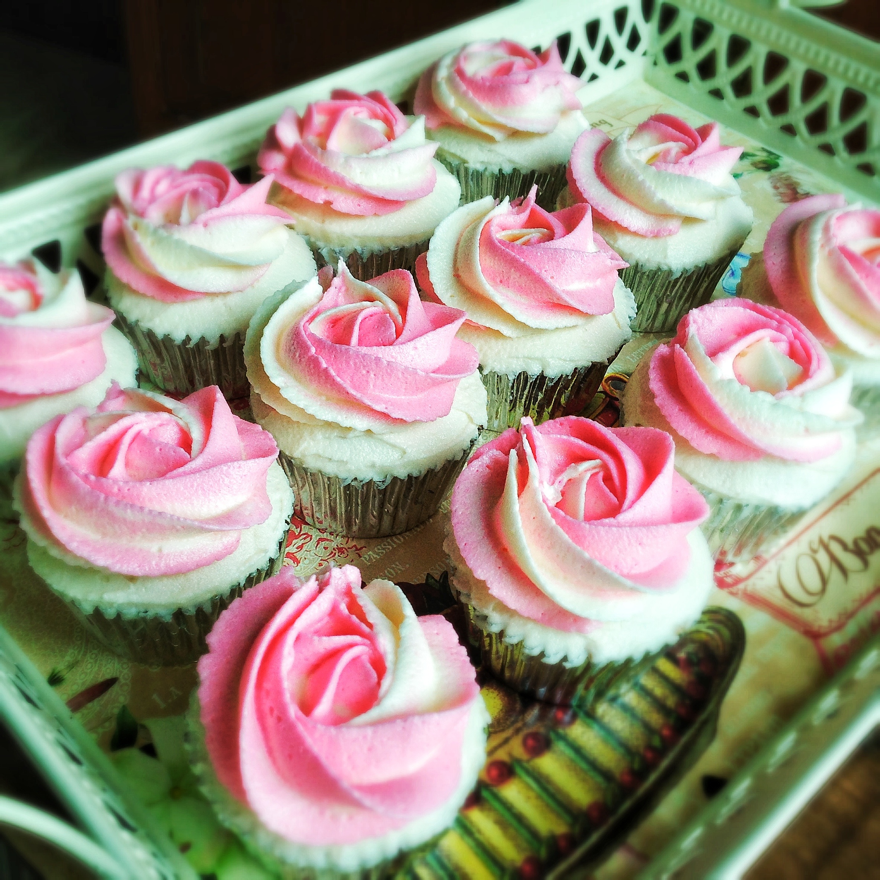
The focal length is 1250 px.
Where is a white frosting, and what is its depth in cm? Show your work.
Pixel: (164, 586)
Opposite edges: (50, 586), (277, 544)
Span in pixels = √((277 - 50)² + (586 - 544)²) = 231 px
True span ≈ 6.1 cm
Depth = focal length × true span / span in pixels = 1250 × 6.1 / 231 = 33.0 cm
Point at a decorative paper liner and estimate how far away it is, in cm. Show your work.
Pixel: (171, 631)
Opposite edges: (101, 643), (279, 568)
Span in pixels = √((279 - 101)² + (643 - 568)²) = 193 px
True span ≈ 5.3 cm
Depth = focal length × true span / span in pixels = 1250 × 5.3 / 193 = 34.3 cm
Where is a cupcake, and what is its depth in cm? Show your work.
Pixel: (577, 553)
Opposite edges: (564, 701), (588, 419)
Span in pixels = √((588 - 564)² + (701 - 419)²) = 283 px
True span ≈ 7.4 cm
Depth = focal length × true span / span in pixels = 1250 × 7.4 / 283 = 32.7 cm
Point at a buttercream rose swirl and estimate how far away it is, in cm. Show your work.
Pixel: (336, 708)
Opposite edges: (223, 616), (455, 806)
Span in pixels = √((455 - 223)² + (806 - 616)²) = 300 px
True span ≈ 7.0 cm
Depth = focal length × true span / span in pixels = 1250 × 7.0 / 300 = 29.2 cm
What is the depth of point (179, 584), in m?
0.33
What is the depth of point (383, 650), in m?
0.30
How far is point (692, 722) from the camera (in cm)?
34.5
